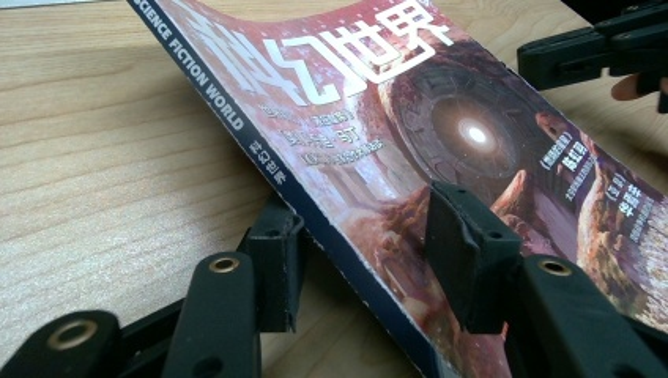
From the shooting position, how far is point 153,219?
0.099 m

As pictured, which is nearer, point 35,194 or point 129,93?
point 35,194

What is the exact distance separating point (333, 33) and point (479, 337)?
15.0cm

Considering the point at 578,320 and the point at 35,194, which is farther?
the point at 35,194

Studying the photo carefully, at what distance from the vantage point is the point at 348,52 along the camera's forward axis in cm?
16.8

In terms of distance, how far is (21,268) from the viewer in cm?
8.2

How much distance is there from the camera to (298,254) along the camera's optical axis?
0.082m

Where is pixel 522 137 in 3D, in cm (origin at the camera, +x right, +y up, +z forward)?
(9.7, 2.7, 17.5)

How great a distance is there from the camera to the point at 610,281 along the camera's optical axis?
0.129m

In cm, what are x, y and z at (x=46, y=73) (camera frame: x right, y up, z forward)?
(-9.6, 3.9, 11.3)

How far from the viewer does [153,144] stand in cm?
11.3

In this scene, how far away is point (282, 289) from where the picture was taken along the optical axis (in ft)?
0.233

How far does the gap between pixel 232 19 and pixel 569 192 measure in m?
0.174

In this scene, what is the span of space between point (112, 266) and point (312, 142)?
0.066 m

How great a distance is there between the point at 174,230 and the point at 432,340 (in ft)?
0.253

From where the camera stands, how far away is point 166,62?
0.440 ft

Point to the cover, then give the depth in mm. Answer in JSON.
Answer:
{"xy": [410, 118], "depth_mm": 154}

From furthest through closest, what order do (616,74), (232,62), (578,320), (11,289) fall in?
(616,74), (232,62), (11,289), (578,320)
